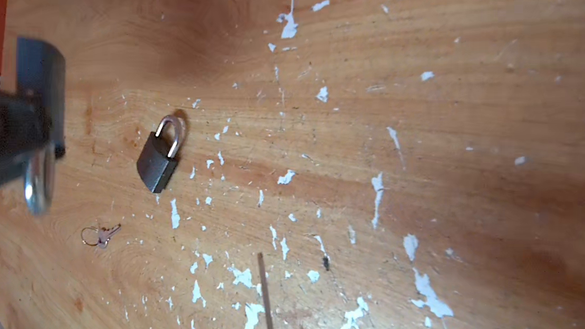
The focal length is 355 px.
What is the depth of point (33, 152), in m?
0.13
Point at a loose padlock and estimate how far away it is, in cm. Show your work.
Position in the image: (160, 157)
Endpoints: (146, 186), (179, 115)
Apparent size = √((179 - 146)² + (186 - 115)²) = 78 px
Actual size ≈ 5.4 cm
Depth = focal length × actual size / apparent size = 355 × 5.4 / 78 = 24.6 cm
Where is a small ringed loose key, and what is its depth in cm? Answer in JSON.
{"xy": [102, 235], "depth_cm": 32.0}
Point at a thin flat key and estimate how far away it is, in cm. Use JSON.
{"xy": [266, 314], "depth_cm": 19.1}
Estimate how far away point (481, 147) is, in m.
0.13
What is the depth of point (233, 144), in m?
0.22
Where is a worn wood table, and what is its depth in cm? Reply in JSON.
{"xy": [501, 161], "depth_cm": 13.0}
